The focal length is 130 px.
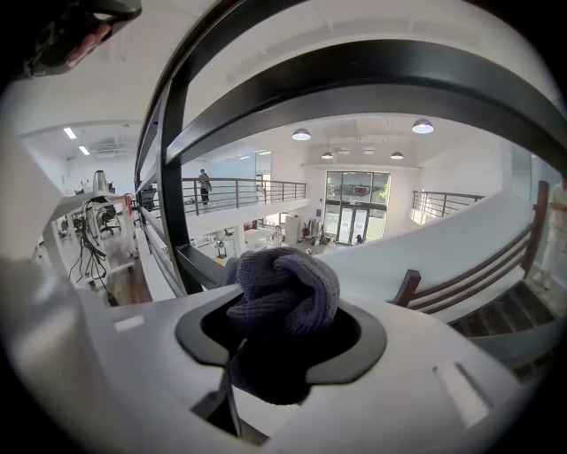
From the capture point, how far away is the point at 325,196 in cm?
558.9

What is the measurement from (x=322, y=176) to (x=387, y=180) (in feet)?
8.583

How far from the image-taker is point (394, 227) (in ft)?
14.120

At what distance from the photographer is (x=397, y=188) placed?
3966 mm

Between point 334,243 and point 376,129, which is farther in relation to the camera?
point 334,243

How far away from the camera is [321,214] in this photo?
5.800 m

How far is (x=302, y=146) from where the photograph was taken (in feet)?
16.555

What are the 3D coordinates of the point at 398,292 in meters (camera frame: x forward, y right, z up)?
(0.909, 1.074, -0.638)

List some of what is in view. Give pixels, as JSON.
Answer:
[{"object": "grey knitted cloth", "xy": [283, 289]}]

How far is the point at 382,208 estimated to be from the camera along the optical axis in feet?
14.822

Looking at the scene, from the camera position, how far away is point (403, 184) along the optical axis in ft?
12.483

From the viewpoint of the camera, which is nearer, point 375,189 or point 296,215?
point 375,189

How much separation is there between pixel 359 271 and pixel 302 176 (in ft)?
17.140

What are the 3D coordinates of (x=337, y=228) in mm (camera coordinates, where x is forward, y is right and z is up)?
(5698, 2486, -238)

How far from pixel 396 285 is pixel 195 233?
2.838 metres

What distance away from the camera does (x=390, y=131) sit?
9.302 feet

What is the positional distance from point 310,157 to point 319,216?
262.9 cm

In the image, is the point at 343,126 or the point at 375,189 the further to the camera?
the point at 375,189
